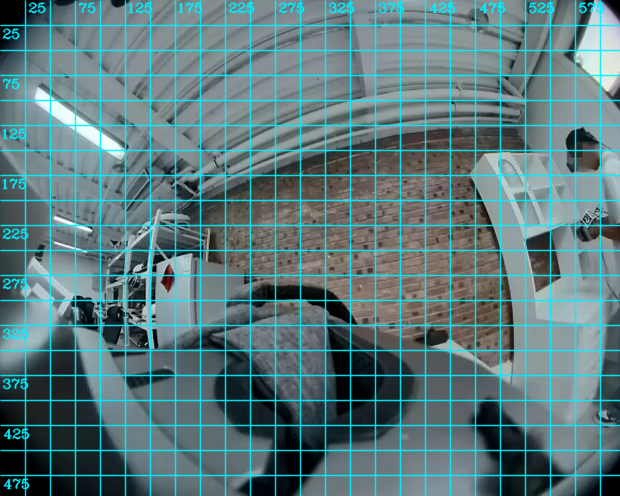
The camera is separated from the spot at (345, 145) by 1.43 m.
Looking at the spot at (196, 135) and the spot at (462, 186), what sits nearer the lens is the spot at (462, 186).
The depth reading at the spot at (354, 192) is 1.29 m.
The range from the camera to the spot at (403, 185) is 1.15 m.
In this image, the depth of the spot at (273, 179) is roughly 1.64 m.
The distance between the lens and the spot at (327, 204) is 1.35 m.
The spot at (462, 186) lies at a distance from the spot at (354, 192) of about 0.93 m.
